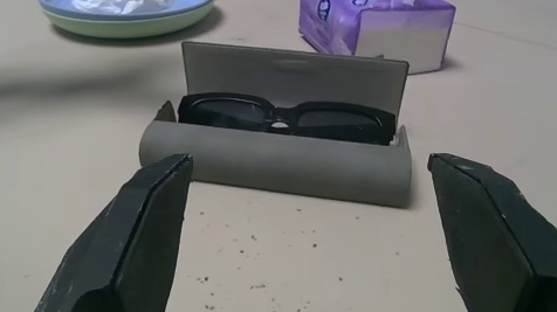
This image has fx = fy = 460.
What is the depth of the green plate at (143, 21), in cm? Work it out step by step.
Physical size ~ 15.0 cm
Edges: (56, 26), (202, 18)
Apparent size = sqrt((202 - 56)**2 + (26 - 18)**2) = 146 px
Depth = focal length * physical size / apparent size = 460 * 15.0 / 146 = 47.3 cm
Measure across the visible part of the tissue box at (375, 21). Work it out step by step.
Physical size ~ 14.2 cm
Edges: (301, 5), (447, 38)
Apparent size = sqrt((447 - 301)**2 + (38 - 5)**2) = 150 px
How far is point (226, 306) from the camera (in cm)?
19.2
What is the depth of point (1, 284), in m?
0.195
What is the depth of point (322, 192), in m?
0.255
